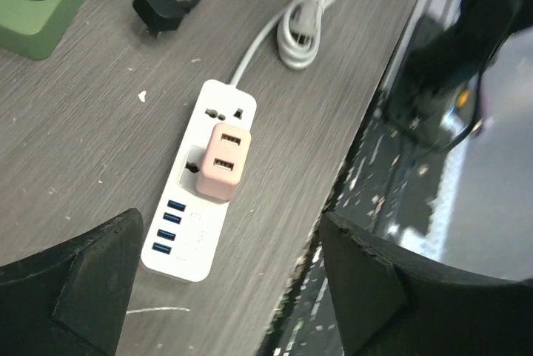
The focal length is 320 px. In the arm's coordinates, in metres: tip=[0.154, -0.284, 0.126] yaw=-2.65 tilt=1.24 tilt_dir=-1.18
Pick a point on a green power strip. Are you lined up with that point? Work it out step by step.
Green power strip: at (25, 24)
Going straight down, the gripper lands at: (201, 244)
Offset right in the image ≈ -0.138 m
Offset up in the image ≈ 0.152 m
Image right, in the arm's axes = (cos(yaw), sin(yaw)) = (cos(-2.65), sin(-2.65)) = (-0.882, -0.472)
Image up, in the arm's axes = (-sin(yaw), cos(yaw)) = (0.472, -0.882)
Move = offset right × image right + offset up × image up = -0.138 × (-0.882, -0.472) + 0.152 × (0.472, -0.882) = (0.193, -0.069) m
Goal = tip + move = (0.154, -0.284) + (0.193, -0.069) = (0.347, -0.353) m
Distance to move = √(0.193² + (-0.069)²) = 0.205 m
Lined up (within 0.02 m)? 0.205 ≥ 0.02, so no
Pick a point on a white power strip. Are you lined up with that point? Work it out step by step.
White power strip: at (186, 222)
Going straight down, the gripper lands at: (201, 244)
Offset right in the image ≈ -0.011 m
Offset up in the image ≈ 0.015 m
Image right, in the arm's axes = (cos(yaw), sin(yaw)) = (cos(-2.65), sin(-2.65)) = (-0.882, -0.472)
Image up, in the arm's axes = (-sin(yaw), cos(yaw)) = (0.472, -0.882)
Move = offset right × image right + offset up × image up = -0.011 × (-0.882, -0.472) + 0.015 × (0.472, -0.882) = (0.017, -0.008) m
Goal = tip + move = (0.154, -0.284) + (0.017, -0.008) = (0.171, -0.292) m
Distance to move = √(0.017² + (-0.008)²) = 0.019 m
Lined up (within 0.02 m)? 0.019 < 0.02, so yes
